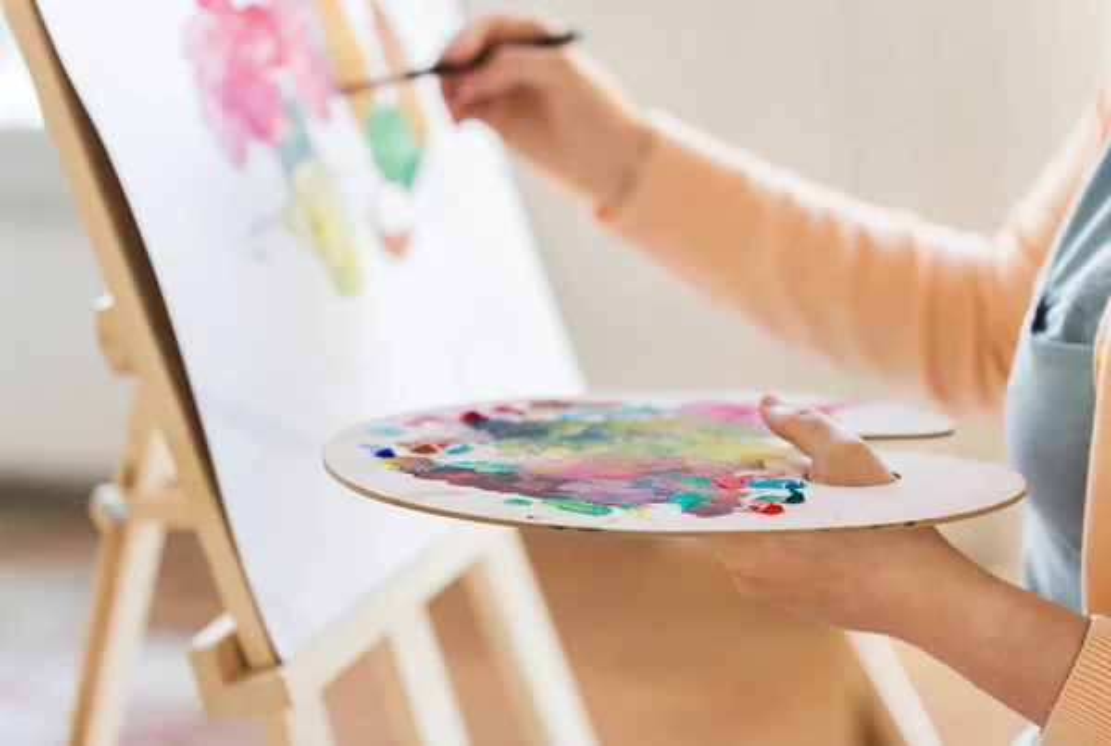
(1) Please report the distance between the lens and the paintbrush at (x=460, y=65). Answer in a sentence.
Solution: The depth of the paintbrush at (x=460, y=65) is 4.1 feet.
